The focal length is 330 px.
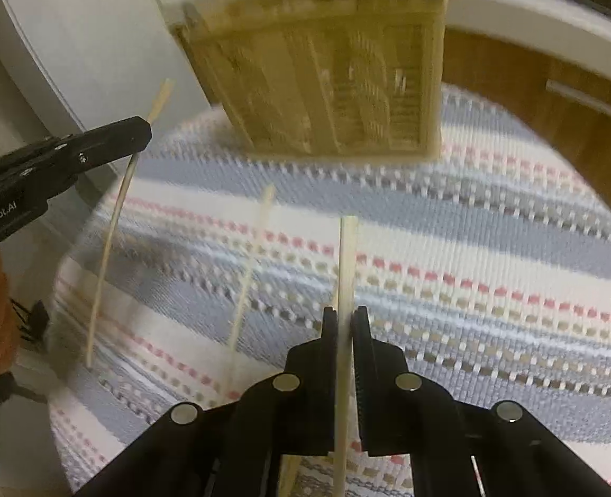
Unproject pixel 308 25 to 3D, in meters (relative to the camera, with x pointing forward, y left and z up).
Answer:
(0.169, 0.002, 0.138)

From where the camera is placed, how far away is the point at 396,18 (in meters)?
0.152

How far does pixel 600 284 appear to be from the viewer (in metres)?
0.170

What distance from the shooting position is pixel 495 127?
26.0 centimetres

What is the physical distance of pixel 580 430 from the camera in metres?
0.133

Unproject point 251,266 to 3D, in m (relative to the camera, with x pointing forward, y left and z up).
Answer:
(0.261, 0.044, -0.015)

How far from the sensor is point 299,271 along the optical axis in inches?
9.73

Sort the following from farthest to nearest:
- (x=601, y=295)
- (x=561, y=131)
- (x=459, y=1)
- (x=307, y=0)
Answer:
(x=561, y=131)
(x=459, y=1)
(x=307, y=0)
(x=601, y=295)

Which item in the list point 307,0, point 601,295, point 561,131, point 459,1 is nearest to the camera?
point 601,295

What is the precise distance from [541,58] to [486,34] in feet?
0.232

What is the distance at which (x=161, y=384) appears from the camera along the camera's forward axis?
0.762 ft

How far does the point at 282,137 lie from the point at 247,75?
70 mm

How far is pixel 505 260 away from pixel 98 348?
367 millimetres

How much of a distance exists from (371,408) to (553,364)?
6.89 inches

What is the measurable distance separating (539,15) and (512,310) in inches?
11.76

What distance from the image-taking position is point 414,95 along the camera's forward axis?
202 mm

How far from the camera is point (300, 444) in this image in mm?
68

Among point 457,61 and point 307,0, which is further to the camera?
point 457,61

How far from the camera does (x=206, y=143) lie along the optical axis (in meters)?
0.357

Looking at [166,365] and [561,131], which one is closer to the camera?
[166,365]

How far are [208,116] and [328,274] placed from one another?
27.8cm

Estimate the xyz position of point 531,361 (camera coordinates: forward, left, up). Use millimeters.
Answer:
(168, -147, -77)

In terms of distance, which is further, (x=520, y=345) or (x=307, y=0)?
(x=307, y=0)
